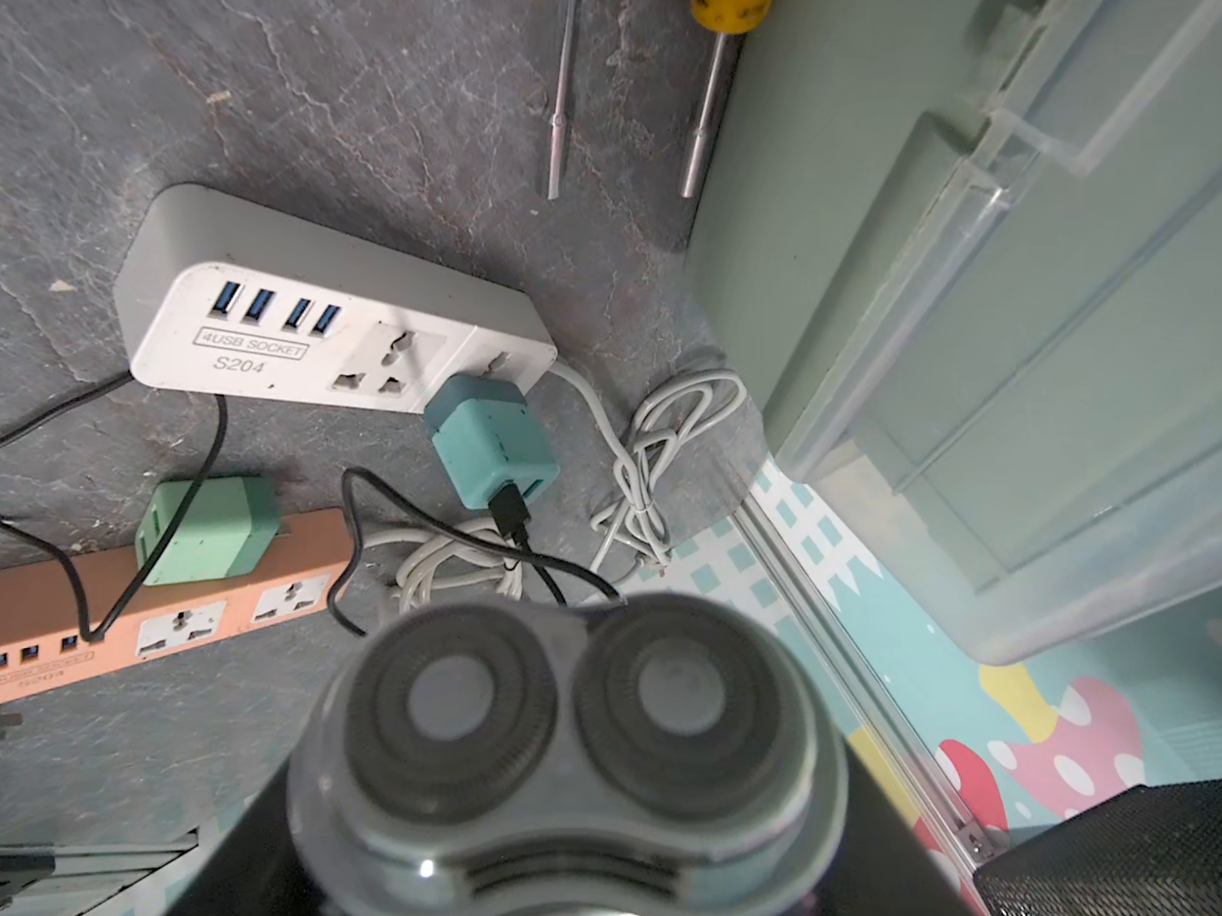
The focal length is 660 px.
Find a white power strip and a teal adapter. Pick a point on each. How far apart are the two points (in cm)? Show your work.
White power strip: at (328, 311), depth ~ 20.8 cm
Teal adapter: at (491, 442), depth ~ 24.9 cm
Gap in the image plane ~ 6.3 cm
Depth gap = 24.9 - 20.8 = 4.1 cm
Straight-line distance = sqrt(gap in the image plane**2 + depth gap**2) = sqrt(6.3**2 + 4.1**2) = 7.5 cm
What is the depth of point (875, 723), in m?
0.775
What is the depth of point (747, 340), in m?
0.292
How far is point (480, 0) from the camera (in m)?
0.191
